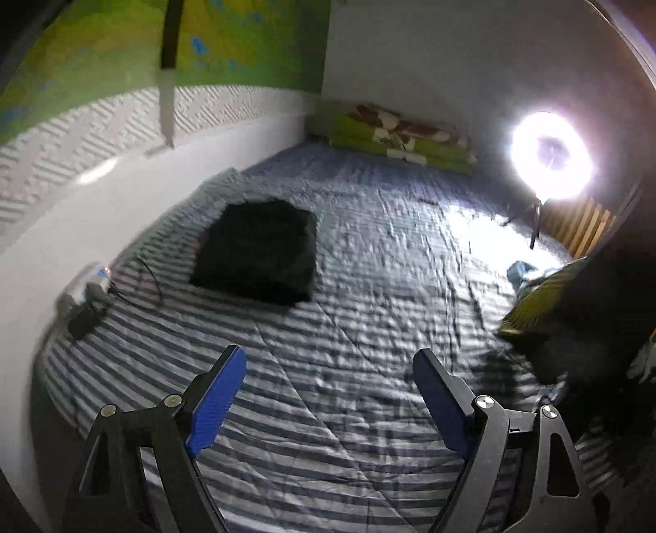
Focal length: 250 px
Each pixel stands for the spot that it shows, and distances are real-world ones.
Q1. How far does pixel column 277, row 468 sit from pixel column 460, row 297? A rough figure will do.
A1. Straight line: 40 cm.

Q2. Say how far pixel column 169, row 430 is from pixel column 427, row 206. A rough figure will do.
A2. They're about 81 cm apart.

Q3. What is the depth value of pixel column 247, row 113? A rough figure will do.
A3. I'd estimate 69 cm.

